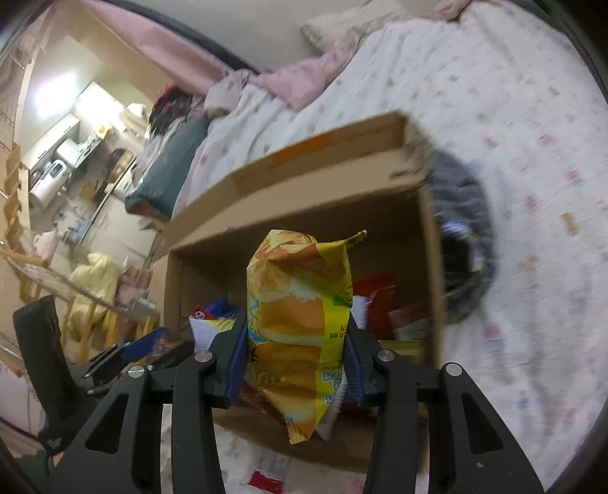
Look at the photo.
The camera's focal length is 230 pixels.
### If I'm looking through this camera, how far away is the yellow snack bag @ (x=300, y=323) in inches? Tell me briefly.
4 inches from the camera.

### Which of pixel (x=144, y=91) or pixel (x=216, y=142) is the shorter distance from the camera? Tell me briefly.
Looks like pixel (x=216, y=142).

### how far apart pixel (x=322, y=192) and pixel (x=144, y=91)
Use inches. Answer in a sentence.
It's about 71 inches.

### Judging from the image, how far is pixel (x=442, y=179) from the yellow snack bag @ (x=300, y=323) in inches? Tell me briefly.
Around 8 inches, point to point.

### Work out how far pixel (x=98, y=203) is from the camera's viewpoint. Use inches. Tell me briefly.
79 inches or so.

